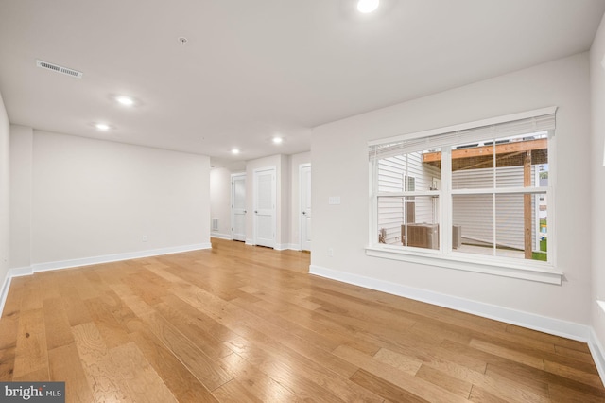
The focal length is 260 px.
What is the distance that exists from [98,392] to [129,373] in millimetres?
191

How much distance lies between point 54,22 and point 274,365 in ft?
9.64

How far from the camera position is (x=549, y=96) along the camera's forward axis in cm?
235

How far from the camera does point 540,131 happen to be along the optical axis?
2.39 meters

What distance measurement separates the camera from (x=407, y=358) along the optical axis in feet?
6.45

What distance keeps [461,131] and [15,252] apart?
22.3ft

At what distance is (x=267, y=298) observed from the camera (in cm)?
319

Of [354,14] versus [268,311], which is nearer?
[354,14]

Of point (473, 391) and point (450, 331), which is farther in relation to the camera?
point (450, 331)

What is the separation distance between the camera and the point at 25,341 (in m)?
2.19

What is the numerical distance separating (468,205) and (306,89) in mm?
2262

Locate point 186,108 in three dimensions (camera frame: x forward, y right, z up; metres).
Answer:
(3.48, -1.58, 1.27)

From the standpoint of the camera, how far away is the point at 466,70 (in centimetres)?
249

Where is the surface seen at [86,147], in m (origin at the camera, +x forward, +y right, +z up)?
(4.97, -4.20, 1.06)

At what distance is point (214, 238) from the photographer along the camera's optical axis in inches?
346

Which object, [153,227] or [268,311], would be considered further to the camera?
[153,227]

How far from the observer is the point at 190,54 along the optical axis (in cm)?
223

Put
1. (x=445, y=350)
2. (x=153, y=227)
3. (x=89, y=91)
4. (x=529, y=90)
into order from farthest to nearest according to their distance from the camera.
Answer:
(x=153, y=227)
(x=89, y=91)
(x=529, y=90)
(x=445, y=350)

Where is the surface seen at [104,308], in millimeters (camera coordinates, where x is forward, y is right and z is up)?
(2854, -2211, -1198)

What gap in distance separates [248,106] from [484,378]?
3.58 metres

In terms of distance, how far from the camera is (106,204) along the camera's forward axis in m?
5.19

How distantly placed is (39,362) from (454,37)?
3.99 metres

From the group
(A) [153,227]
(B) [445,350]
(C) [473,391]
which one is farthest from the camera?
(A) [153,227]
